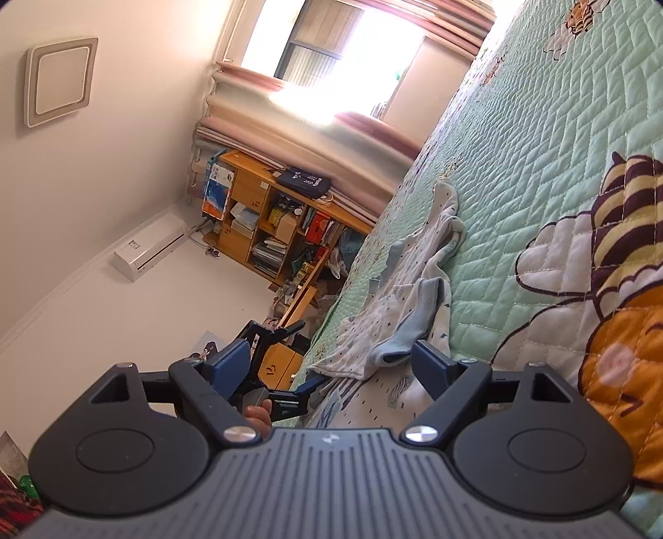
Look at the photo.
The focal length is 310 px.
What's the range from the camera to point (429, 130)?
Estimated at 2.161m.
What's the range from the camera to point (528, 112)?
Estimated at 0.214m.
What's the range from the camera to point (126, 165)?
Estimated at 2.040m.
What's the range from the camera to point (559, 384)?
Estimated at 0.066m.
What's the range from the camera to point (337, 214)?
Estimated at 2.457m.
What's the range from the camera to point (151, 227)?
Estimated at 2.620m.
